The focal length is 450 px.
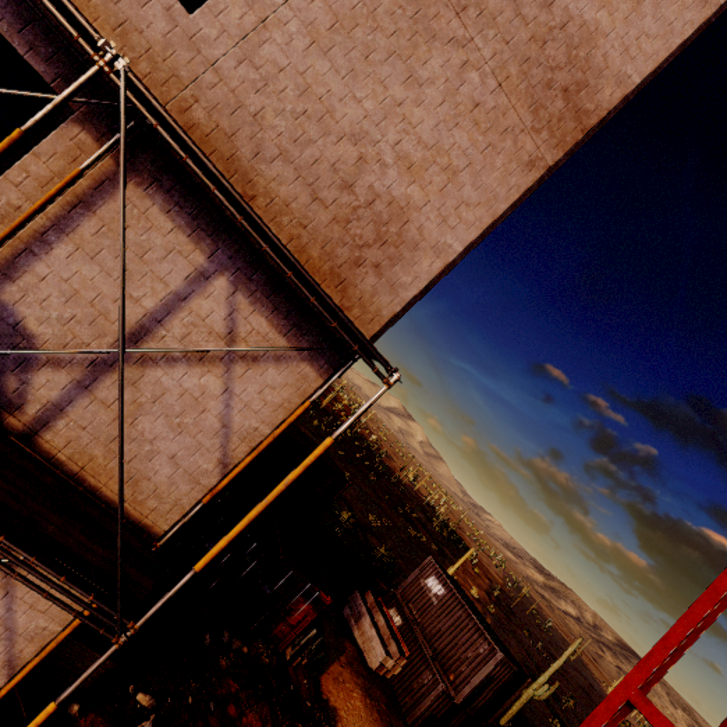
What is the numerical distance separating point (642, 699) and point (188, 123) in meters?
14.1

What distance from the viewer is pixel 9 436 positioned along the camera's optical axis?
5.38m

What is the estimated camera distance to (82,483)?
5.96 metres

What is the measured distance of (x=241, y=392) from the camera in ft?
20.8

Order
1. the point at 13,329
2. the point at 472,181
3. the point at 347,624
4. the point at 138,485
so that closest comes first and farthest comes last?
the point at 13,329
the point at 138,485
the point at 472,181
the point at 347,624

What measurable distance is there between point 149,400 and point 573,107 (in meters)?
7.66

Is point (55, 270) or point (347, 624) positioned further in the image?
point (347, 624)

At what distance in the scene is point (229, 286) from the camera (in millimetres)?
6000

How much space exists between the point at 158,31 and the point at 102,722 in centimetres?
1166

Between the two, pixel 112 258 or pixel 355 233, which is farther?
pixel 355 233

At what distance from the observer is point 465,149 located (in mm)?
6573

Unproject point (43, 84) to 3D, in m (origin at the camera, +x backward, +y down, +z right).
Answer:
(-9.97, -6.44, -7.37)

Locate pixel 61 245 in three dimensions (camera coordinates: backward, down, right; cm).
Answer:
(-536, -145, -371)

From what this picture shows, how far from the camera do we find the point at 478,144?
21.7 ft

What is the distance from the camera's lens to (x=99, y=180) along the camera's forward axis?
17.5 feet

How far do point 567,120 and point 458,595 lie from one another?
2007 cm

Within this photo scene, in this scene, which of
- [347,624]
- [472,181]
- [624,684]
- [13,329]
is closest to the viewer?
[13,329]

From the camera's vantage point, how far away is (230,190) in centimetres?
418

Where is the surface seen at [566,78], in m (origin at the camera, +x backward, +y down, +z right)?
(-6.80, -4.34, 3.08)

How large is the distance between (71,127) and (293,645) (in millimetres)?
16182

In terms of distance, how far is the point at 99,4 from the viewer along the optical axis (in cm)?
500

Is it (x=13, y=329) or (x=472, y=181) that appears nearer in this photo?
(x=13, y=329)

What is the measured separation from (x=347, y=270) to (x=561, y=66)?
14.8 ft
